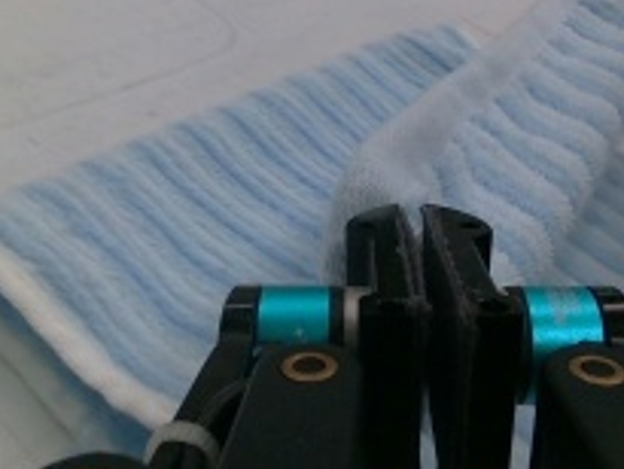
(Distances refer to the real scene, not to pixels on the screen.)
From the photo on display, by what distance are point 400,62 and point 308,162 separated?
90mm

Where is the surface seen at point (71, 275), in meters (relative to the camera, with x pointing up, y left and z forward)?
(-0.011, 0.064, 0.180)

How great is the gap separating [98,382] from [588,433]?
0.118 m

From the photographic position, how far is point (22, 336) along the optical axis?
0.563 ft

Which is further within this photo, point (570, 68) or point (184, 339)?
point (570, 68)

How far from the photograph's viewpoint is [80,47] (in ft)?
0.886

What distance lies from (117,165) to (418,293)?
0.158 metres

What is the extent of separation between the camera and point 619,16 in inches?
9.70

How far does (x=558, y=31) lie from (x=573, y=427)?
20.6 centimetres

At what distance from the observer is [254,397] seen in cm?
6.8

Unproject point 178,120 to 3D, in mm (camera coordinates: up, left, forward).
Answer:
(43, 50, 250)

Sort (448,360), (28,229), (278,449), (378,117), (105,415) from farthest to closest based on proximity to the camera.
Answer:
(378,117) → (28,229) → (105,415) → (448,360) → (278,449)

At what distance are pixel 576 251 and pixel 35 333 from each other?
185 millimetres

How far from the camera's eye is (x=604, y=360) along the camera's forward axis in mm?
72

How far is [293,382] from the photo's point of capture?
0.070 m

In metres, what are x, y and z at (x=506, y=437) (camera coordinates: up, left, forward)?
(-0.025, -0.024, 0.081)

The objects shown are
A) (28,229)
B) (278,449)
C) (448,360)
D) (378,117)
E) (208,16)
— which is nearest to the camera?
(278,449)

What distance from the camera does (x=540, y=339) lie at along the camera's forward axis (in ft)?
0.263

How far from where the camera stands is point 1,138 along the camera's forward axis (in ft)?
0.729

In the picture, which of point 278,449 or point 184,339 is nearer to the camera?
point 278,449

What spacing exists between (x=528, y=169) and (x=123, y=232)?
121mm

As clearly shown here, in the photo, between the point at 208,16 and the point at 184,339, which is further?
the point at 208,16

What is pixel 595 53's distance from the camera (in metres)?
0.230
